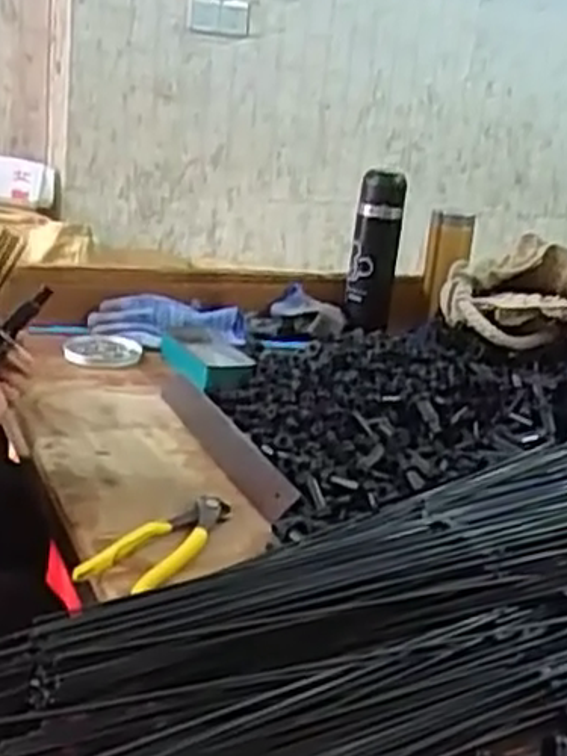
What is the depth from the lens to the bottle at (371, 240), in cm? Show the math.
Opposite edges: (386, 169), (363, 329)
Physical size parallel to the image plane ≈ 22.7 cm
Size in the image = √((386 - 363)² + (329 - 169)²) = 162 px
Focal length ≈ 980 px
Depth = focal length × physical size / size in the image = 980 × 22.7 / 162 = 137.3 cm
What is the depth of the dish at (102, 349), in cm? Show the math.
Opposite edges: (62, 351), (143, 351)
Physical size parallel to the image plane ≈ 9.9 cm
Size in the image = 143 - 62 = 81 px
Depth = focal length × physical size / size in the image = 980 × 9.9 / 81 = 119.8 cm
